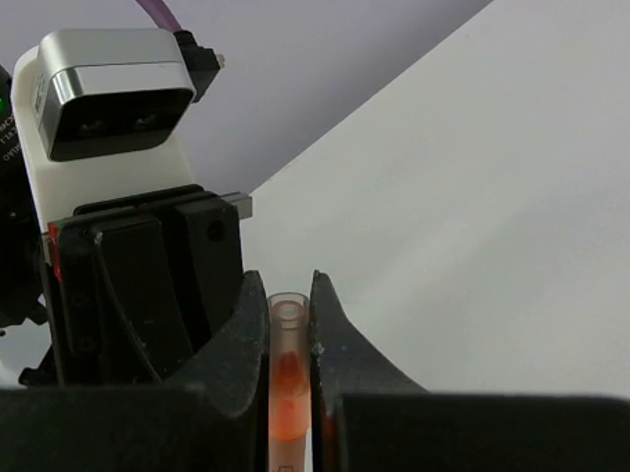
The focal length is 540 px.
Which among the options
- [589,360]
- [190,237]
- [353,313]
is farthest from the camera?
[353,313]

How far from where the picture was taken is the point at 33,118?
0.549 ft

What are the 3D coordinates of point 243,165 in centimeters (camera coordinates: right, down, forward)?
(-10.2, -10.0, 75.8)

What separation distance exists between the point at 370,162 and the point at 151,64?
485mm

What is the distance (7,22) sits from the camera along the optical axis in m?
0.561

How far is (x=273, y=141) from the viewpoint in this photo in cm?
75.9

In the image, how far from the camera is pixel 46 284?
0.597 feet

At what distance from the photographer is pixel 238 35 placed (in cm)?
66.8

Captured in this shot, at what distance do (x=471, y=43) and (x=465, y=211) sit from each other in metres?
0.290

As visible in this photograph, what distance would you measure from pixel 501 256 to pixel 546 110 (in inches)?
7.23

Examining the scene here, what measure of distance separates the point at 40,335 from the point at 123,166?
28.0cm

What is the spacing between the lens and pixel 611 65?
53.5cm

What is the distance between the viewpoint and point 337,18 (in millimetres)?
708

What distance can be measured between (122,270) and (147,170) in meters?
0.043

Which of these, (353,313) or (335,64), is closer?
(353,313)

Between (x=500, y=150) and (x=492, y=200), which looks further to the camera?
(x=500, y=150)

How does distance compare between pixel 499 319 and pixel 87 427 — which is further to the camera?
pixel 499 319

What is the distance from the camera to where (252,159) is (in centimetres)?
76.0

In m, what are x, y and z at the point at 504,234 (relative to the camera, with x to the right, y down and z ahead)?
(0.161, -0.001, 0.466)

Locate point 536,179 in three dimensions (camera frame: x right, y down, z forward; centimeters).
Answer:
(19.9, -5.1, 48.8)

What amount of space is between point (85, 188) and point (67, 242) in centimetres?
2.3

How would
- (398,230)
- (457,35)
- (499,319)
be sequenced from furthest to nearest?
(457,35)
(398,230)
(499,319)

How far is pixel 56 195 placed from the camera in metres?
0.177
